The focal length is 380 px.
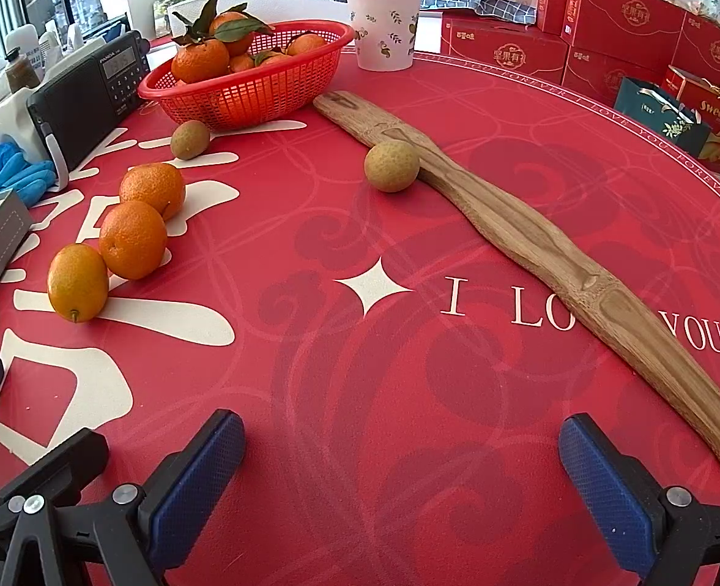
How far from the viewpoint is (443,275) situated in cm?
15.0

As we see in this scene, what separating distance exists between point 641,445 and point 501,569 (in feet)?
0.216

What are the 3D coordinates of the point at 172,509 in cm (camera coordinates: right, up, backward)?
(-4.4, -4.8, -6.7)

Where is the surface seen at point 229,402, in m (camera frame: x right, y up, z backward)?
(-0.046, -0.038, -0.124)

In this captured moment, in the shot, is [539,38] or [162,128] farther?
[539,38]

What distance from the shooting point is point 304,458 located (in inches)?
4.33

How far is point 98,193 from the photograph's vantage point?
0.226m

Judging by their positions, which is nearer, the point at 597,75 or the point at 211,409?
the point at 211,409

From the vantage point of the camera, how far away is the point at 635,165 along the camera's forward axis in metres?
0.201

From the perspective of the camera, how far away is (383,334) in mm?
136

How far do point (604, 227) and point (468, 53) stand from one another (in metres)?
1.178

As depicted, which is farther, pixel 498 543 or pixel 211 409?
pixel 211 409

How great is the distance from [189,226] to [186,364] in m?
0.083

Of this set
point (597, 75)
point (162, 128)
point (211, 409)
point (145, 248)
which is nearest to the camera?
point (211, 409)

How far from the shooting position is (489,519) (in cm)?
9.2

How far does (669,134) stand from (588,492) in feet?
3.702

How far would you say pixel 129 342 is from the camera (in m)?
0.143

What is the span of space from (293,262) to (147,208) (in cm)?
7.5

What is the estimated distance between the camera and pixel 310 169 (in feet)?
0.670

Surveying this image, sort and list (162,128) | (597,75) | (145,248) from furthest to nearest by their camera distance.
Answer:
(597,75), (162,128), (145,248)

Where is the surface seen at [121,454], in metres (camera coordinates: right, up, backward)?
(-0.091, -0.058, -0.112)

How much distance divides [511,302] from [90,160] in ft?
1.172

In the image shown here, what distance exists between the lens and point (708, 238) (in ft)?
0.508
